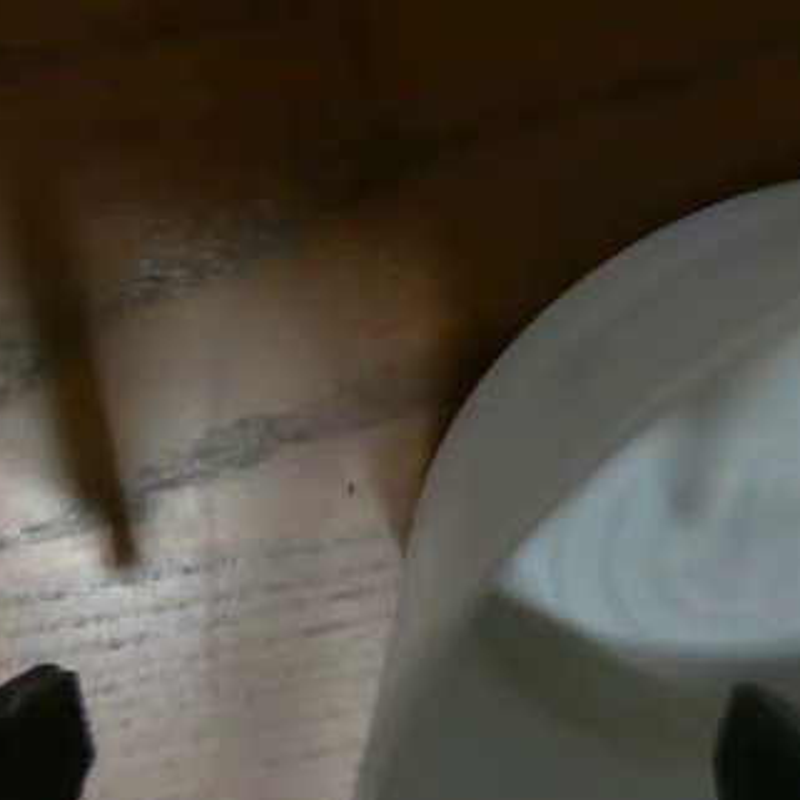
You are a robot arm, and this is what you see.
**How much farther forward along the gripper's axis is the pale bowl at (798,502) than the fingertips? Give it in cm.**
3.1 cm

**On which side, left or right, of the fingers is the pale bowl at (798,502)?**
right

